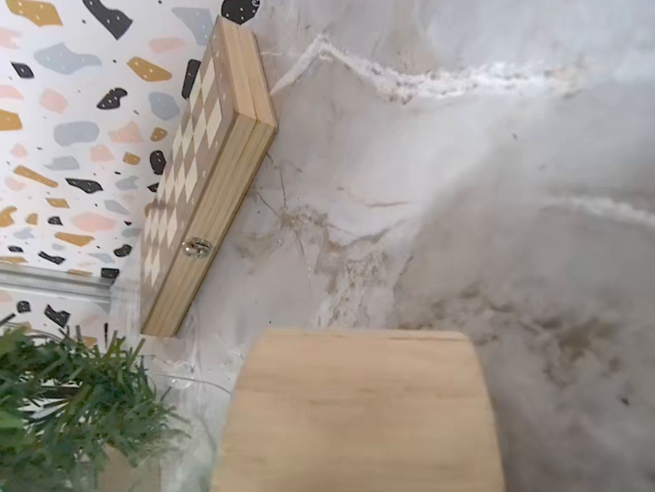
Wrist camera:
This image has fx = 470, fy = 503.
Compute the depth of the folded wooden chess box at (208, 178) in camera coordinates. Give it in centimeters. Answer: Around 34.5 cm.
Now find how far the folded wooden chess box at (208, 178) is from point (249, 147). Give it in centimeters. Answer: My estimate is 3.7 cm.
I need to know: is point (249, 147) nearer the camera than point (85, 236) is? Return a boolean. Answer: True
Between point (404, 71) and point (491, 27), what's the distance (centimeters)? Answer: Somewhere around 4.8 cm.
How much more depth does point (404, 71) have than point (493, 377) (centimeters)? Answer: Something like 7.6 cm.
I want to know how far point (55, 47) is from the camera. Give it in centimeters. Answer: 49.9 cm or so.
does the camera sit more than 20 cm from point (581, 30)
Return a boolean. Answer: False
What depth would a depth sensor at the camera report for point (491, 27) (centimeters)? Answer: Depth: 17.9 cm.
